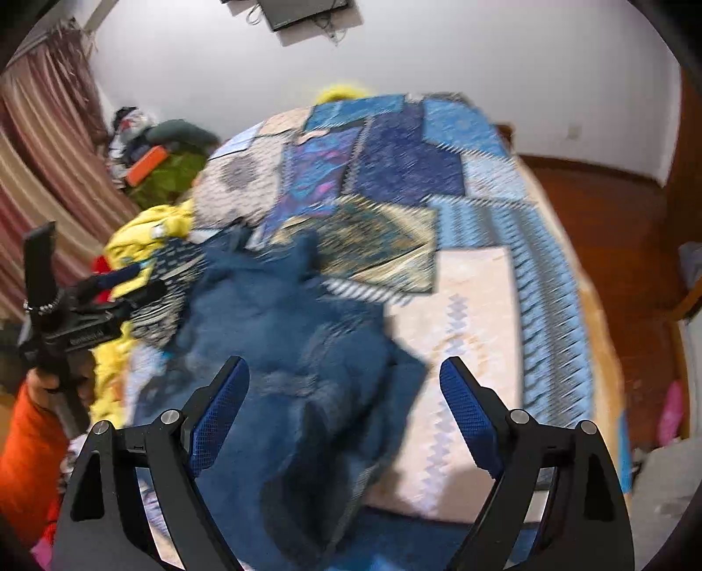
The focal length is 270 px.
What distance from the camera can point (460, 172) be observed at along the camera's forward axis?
0.435m

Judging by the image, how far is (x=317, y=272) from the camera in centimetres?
31.2

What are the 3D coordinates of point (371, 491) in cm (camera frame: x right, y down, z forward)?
(2.6, 17.3, 18.4)

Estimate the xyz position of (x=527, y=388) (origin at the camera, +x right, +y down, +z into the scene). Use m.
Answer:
(0.163, 0.086, 0.184)

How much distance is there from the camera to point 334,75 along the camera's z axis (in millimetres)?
1033

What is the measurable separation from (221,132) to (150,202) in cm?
64.0

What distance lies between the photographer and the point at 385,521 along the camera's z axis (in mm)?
160

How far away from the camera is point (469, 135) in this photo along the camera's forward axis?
1.580ft

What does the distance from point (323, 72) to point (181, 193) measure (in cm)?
107.8

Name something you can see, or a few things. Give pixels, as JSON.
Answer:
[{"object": "orange sleeve", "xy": [26, 439]}, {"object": "striped curtain", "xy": [40, 145]}]

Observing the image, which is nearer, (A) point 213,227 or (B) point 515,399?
(B) point 515,399

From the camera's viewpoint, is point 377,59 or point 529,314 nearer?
point 529,314

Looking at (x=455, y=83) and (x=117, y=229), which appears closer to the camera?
(x=455, y=83)

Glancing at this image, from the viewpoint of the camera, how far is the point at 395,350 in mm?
243

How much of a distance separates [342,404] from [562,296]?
0.254 meters

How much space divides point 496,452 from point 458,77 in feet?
4.719

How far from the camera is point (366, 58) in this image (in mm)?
928

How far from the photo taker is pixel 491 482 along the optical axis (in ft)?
0.495
